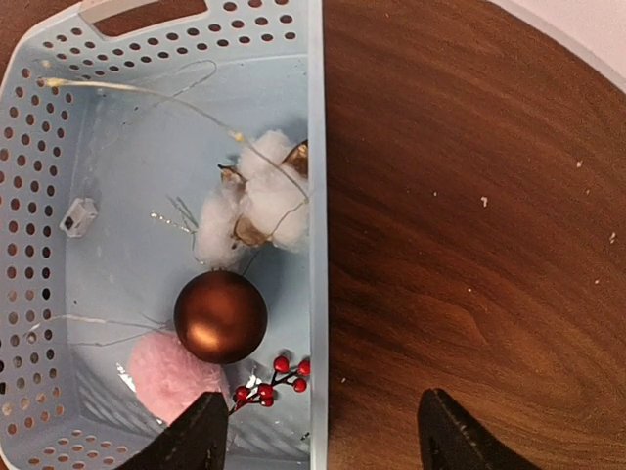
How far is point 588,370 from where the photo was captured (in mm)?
166

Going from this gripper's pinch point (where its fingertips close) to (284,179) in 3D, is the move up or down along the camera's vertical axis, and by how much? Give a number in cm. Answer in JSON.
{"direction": "up", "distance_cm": 8.0}

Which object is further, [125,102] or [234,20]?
[125,102]

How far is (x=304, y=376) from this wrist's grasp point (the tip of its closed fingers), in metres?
0.095

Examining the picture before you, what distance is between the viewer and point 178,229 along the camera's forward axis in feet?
0.646

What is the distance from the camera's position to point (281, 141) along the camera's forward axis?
0.171m

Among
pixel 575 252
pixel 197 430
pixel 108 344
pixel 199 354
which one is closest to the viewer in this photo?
pixel 197 430

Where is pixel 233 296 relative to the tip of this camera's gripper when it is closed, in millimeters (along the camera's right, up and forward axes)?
(-42, 25, 60)

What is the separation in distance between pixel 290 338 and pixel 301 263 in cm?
4.4

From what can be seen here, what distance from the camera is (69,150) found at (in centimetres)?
19.8

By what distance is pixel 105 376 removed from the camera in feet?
0.634

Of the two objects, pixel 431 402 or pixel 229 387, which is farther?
pixel 229 387

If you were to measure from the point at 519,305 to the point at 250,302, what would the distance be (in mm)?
159

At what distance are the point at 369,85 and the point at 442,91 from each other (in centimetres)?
4.8

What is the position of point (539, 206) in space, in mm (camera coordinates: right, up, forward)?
(142, 17, 180)

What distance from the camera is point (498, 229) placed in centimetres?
18.1

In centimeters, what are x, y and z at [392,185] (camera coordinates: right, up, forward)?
(4.4, 2.8, 18.9)

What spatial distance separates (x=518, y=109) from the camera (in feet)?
0.611

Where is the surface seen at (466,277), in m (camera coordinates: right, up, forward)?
(0.087, -0.026, 0.181)

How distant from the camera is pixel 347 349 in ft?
0.601

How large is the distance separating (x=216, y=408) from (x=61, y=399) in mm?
206

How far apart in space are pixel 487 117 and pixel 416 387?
17.5 cm

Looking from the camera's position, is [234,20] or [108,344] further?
[108,344]

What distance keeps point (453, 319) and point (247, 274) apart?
123mm

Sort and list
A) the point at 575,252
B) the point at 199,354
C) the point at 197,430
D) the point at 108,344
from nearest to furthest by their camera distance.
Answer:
the point at 197,430 → the point at 199,354 → the point at 575,252 → the point at 108,344

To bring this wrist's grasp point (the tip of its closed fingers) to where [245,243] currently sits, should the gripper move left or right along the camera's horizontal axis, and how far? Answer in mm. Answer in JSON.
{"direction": "left", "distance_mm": 37}

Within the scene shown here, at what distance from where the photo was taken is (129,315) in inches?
7.71
